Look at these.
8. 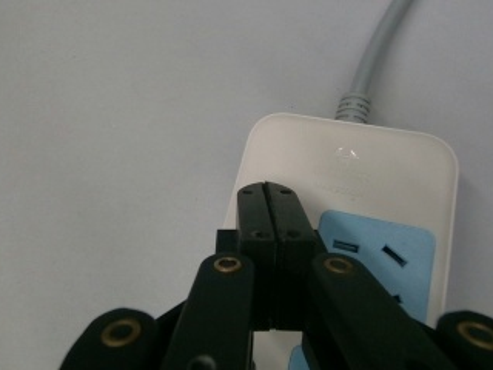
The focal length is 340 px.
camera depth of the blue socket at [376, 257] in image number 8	10.3 cm
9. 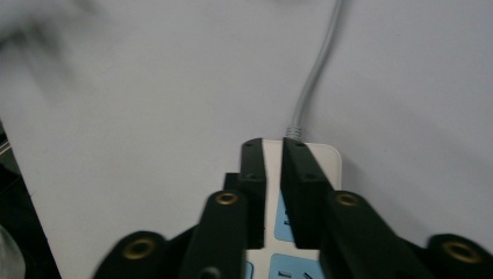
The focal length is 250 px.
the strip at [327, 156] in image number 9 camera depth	16.9 cm
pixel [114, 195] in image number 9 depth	22.4 cm
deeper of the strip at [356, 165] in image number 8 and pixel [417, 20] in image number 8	pixel [417, 20] in image number 8
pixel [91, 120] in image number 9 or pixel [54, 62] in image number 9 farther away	pixel [54, 62] in image number 9
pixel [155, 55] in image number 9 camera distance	28.3 cm
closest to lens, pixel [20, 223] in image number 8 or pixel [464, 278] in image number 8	pixel [464, 278] in image number 8
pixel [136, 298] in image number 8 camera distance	14.0 cm
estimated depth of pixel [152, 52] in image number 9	28.6 cm
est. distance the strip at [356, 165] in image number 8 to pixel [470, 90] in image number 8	7.2 cm
